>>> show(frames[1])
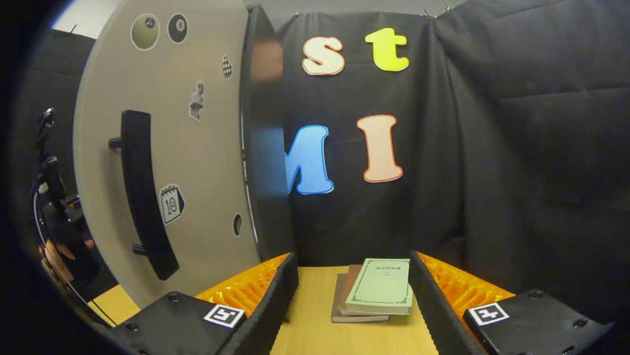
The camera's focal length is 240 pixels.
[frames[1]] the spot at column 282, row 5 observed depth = 0.911 metres
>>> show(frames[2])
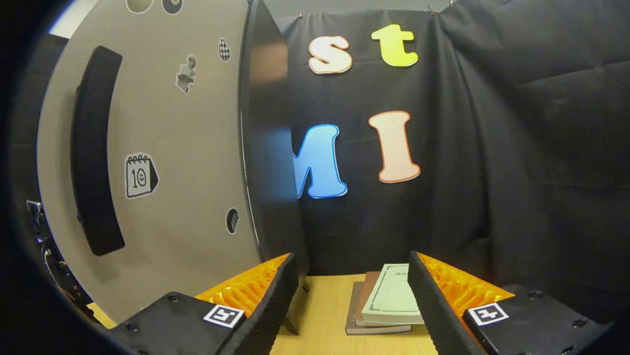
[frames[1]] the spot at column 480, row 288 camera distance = 0.079 metres
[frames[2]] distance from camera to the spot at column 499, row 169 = 0.580 metres
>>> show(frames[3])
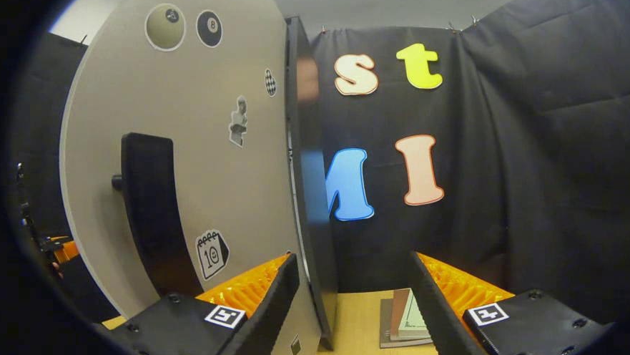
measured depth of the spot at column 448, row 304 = 0.074 metres
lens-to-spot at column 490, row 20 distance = 0.536 metres
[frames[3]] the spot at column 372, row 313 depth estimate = 0.638 metres
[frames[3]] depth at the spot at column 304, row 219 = 0.380 metres
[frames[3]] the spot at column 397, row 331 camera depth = 0.443 metres
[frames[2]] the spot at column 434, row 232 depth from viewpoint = 0.802 metres
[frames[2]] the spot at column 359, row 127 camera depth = 0.849 metres
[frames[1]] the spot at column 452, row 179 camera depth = 0.803 metres
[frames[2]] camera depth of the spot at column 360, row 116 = 0.847 metres
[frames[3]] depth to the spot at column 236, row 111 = 0.238 metres
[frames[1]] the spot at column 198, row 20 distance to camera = 0.219 metres
